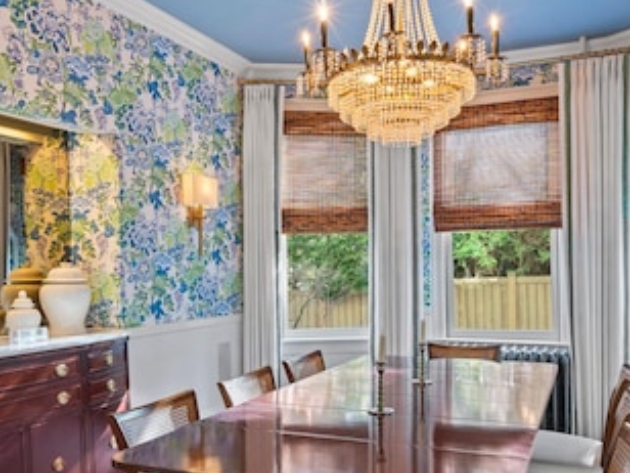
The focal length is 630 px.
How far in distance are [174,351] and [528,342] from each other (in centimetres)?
271

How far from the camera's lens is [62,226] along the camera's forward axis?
3949mm

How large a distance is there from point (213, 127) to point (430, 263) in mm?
2022

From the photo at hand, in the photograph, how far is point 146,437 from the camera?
84.3 inches

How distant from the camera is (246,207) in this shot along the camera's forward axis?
5.29 metres

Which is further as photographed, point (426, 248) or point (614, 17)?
point (426, 248)

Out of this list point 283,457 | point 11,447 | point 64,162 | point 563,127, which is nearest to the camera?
point 283,457

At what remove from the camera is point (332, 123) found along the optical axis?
531cm

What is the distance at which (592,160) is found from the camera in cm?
458

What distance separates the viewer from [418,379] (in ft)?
9.28

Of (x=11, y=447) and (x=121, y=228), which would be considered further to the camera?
(x=121, y=228)

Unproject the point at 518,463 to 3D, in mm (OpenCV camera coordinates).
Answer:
(576, 643, 1713)

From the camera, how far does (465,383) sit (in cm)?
286

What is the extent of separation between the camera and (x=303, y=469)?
170cm

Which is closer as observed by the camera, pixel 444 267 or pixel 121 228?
pixel 121 228

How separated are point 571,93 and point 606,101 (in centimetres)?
26

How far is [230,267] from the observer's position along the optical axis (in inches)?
203

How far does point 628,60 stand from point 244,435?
13.1ft

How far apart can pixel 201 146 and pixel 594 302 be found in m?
3.11

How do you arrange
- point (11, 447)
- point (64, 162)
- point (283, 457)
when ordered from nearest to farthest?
point (283, 457) < point (11, 447) < point (64, 162)

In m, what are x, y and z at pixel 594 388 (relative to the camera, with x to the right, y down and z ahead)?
(2.04, 1.11, 4.46)

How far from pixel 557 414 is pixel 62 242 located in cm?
367

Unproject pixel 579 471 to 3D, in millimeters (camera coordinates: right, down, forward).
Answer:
(1044, 928, 2373)
